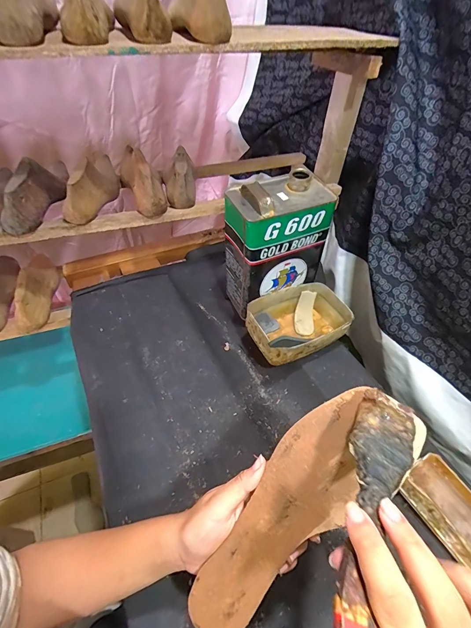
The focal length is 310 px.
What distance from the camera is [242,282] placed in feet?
1.909

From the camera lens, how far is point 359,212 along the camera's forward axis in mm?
715

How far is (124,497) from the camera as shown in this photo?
0.412m

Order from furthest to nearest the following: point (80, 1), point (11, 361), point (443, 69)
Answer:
point (11, 361) > point (443, 69) > point (80, 1)

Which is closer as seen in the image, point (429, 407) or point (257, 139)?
point (429, 407)

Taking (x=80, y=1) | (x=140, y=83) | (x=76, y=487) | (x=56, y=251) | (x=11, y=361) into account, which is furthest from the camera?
(x=76, y=487)

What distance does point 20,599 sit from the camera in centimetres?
28.9

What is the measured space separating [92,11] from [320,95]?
50.8 centimetres

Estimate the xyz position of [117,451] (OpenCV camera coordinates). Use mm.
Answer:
(-166, 193, 441)

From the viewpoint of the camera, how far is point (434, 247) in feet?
1.898

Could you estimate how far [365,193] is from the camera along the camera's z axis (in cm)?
68.6

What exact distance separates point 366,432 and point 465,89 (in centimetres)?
57.6

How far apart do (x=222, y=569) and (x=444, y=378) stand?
565 millimetres

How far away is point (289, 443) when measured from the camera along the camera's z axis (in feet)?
0.859

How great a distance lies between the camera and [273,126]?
814 mm

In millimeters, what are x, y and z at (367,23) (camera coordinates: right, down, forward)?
(244, -535, 577)

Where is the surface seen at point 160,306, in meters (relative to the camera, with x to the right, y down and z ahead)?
(-0.159, -0.015, 0.657)

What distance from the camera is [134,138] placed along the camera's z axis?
824 mm

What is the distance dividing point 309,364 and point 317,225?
0.247m

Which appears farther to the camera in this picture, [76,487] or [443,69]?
[76,487]

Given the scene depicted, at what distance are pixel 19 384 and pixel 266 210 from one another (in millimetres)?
768

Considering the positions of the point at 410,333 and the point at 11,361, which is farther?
the point at 11,361

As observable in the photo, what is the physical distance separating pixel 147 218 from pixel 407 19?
1.723ft
